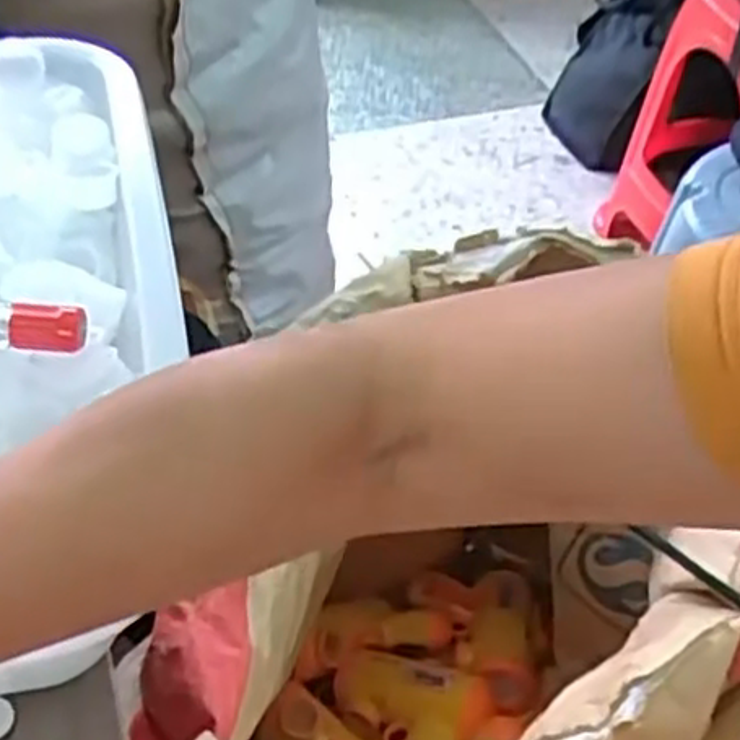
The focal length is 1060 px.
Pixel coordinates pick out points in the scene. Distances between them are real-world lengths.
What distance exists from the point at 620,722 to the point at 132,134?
1.117ft

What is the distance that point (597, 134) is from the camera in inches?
77.29

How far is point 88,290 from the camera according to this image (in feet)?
1.444

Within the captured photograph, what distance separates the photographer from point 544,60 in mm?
2475

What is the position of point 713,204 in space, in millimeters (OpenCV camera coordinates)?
(380, -184, 1202)

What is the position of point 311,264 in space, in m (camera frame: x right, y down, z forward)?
(-0.083, -0.148, 1.482)

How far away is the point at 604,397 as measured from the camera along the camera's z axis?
0.273 m

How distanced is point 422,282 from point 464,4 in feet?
6.940

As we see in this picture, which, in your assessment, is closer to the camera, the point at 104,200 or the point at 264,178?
the point at 104,200

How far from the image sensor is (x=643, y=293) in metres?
0.265

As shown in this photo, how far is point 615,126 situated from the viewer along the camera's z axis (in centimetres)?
194.1

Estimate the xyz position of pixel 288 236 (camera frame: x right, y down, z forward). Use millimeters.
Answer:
(-108, -175, 1390)

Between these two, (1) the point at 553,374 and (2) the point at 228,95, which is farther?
(2) the point at 228,95

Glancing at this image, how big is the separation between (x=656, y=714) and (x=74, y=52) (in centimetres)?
42.8

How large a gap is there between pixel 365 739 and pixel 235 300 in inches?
25.42

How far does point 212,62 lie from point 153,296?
71.6cm

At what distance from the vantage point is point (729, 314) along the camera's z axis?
244 mm

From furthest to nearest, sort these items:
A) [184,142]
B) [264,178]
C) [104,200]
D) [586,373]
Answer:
1. [264,178]
2. [184,142]
3. [104,200]
4. [586,373]

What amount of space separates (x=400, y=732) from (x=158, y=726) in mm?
399

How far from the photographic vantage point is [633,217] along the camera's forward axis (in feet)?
6.260

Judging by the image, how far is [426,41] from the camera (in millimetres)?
2457

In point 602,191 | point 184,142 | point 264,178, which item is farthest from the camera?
point 602,191
